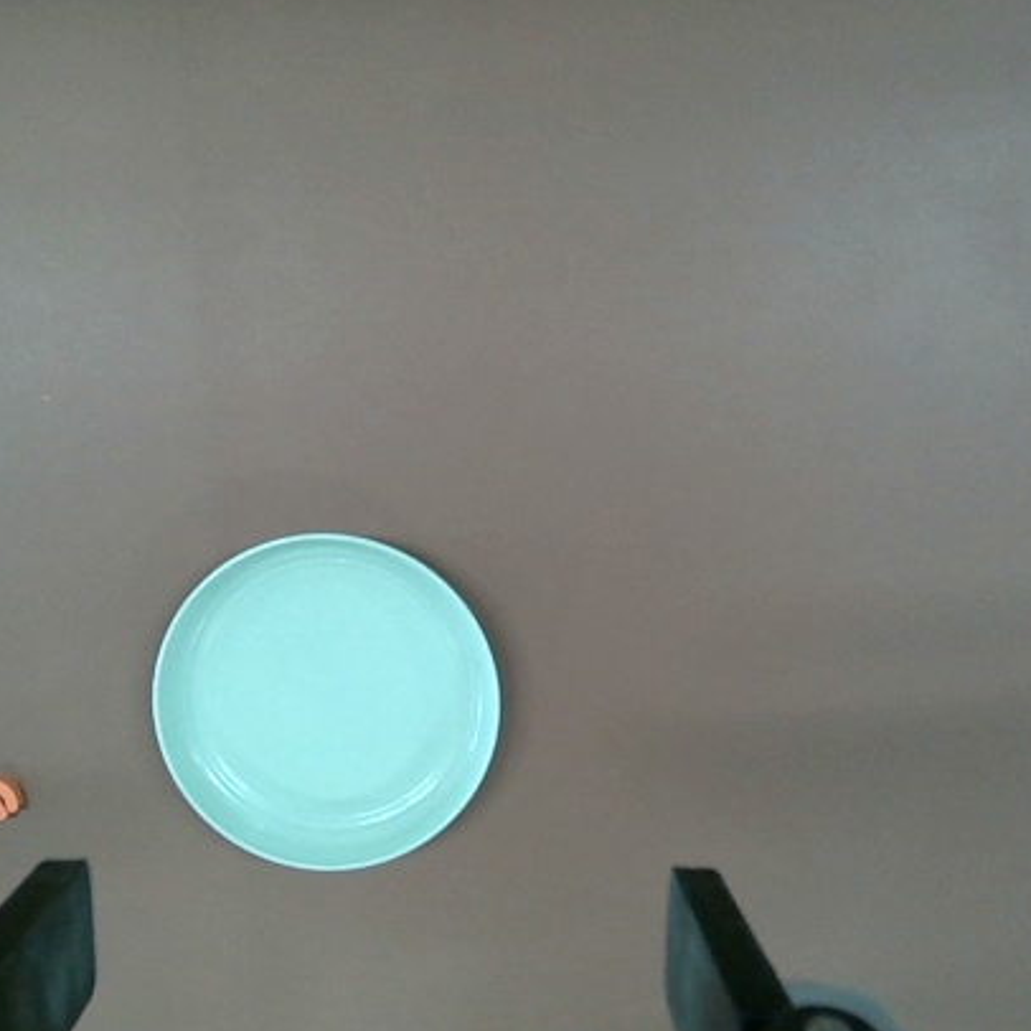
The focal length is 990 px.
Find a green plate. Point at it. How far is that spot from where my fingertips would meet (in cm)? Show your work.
Where the fingertips would meet: at (388, 890), depth ≈ 16.4 cm
Green plate: at (328, 704), depth ≈ 58.1 cm
Ahead = object depth − fingertip depth = 58.1 − 16.4 = 41.7 cm
Right of the fingertips ≈ -6.3 cm
Down from the fingertips ≈ 4.2 cm
Total distance = √(ahead² + right² + down²) = √(41.7² + (-6.3)² + 4.2²) = 42.4 cm
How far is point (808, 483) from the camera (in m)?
0.56
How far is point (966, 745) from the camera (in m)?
0.58
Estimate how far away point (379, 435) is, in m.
0.56
